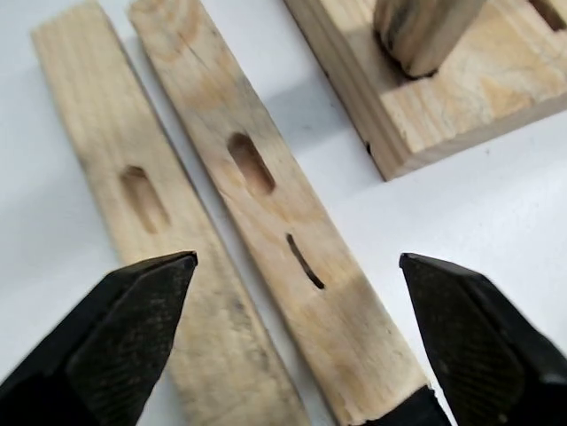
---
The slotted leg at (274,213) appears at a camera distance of 11.3 cm.
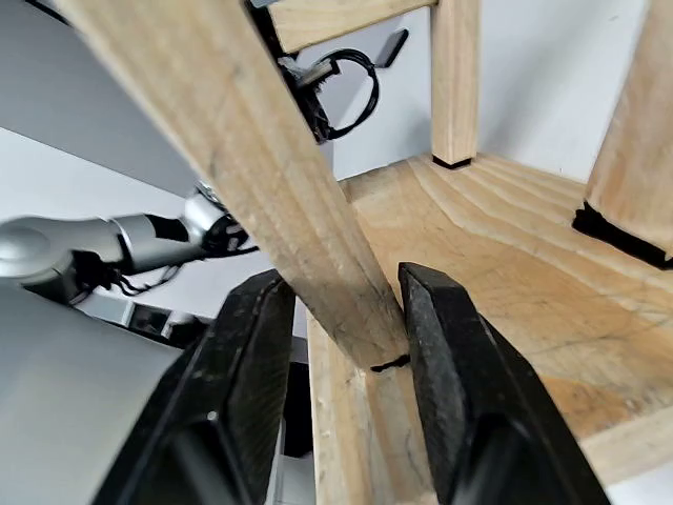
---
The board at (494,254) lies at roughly 15.0 cm from the camera.
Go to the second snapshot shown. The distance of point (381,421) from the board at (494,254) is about 9.6 cm.
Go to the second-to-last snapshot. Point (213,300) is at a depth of 10.6 cm.
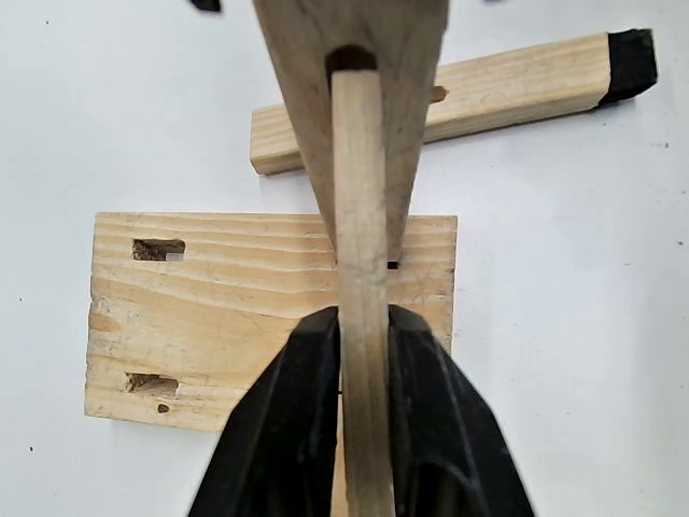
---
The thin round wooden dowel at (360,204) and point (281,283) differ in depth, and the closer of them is the thin round wooden dowel at (360,204).
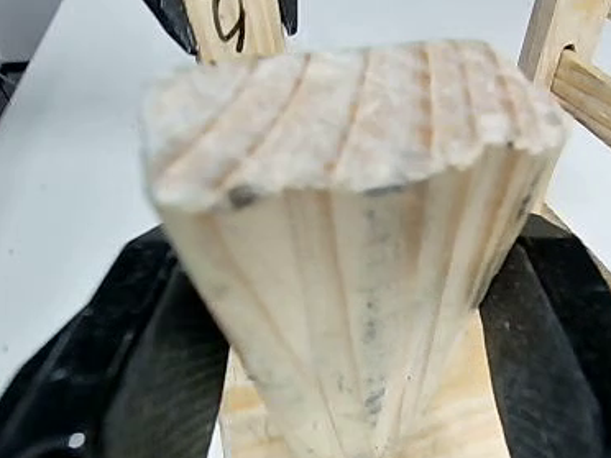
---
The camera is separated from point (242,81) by 6.8 cm.
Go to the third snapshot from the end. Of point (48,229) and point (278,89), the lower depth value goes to point (278,89).
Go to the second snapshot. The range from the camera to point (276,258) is 7.6 cm.
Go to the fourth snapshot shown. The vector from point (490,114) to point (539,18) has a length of 17.8 cm.
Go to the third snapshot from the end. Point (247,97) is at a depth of 6.1 cm.
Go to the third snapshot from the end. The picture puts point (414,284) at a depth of 8.3 cm.
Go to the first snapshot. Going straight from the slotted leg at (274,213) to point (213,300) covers 4.3 cm.
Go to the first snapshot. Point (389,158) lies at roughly 12.9 cm from the camera.
